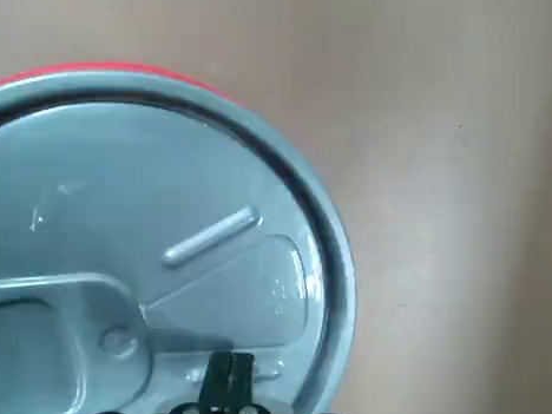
need distance the round silver-grey metal lid at [103, 295] to the point at [543, 39]
(in millimeters)
It comes to 445 mm.

If I'm looking through this camera, how far away is the point at [345, 219]? (in millimeters)
393 mm from the camera.

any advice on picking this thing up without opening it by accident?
grip the sides, avoid the tab

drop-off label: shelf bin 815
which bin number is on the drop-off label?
the label says bin 815.

What distance separates the round silver-grey metal lid at [103, 295] from the camera? (in millimeters)
It's about 151 mm away.

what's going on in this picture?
it's a close-up from above of a round silver-grey lid with a pull tab and a bit of red at its edge, on a plain brownish surface, with dark gripper tips at the bottom.

Verify: the point at [516, 302] has smaller depth from the camera than the point at [394, 84]. (Y/N)
N.

